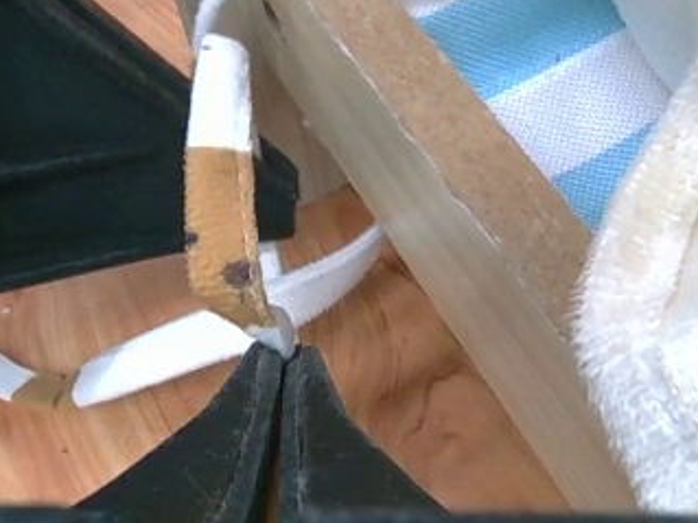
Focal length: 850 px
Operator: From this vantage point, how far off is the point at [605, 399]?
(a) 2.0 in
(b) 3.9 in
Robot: (b)
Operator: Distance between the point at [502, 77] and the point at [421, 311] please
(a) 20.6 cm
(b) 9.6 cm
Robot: (b)
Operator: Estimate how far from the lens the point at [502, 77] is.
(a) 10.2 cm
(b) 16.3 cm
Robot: (b)
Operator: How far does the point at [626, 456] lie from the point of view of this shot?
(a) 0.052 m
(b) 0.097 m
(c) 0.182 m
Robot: (b)
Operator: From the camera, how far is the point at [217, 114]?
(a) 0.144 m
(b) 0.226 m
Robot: (a)
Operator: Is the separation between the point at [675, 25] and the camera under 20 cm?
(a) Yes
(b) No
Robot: (a)
